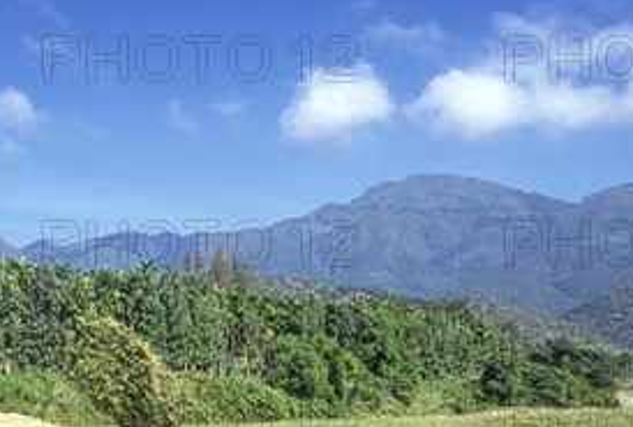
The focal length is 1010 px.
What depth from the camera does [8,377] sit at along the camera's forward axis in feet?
220

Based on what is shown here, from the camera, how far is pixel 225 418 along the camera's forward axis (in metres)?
75.1

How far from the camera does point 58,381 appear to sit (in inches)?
2773

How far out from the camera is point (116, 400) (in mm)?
70006

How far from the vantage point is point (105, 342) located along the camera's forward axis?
241ft

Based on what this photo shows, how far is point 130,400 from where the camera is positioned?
70053 millimetres

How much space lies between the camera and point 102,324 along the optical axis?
7541cm

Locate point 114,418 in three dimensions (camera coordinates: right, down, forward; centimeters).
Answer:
(-1416, 1438, 6932)

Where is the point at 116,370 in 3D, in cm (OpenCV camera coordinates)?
(-1430, 1123, 7113)

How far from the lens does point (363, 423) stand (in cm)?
6056

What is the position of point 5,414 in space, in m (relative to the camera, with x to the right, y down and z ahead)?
(-19.17, 12.37, 60.79)

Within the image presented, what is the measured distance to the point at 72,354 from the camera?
76.3 meters
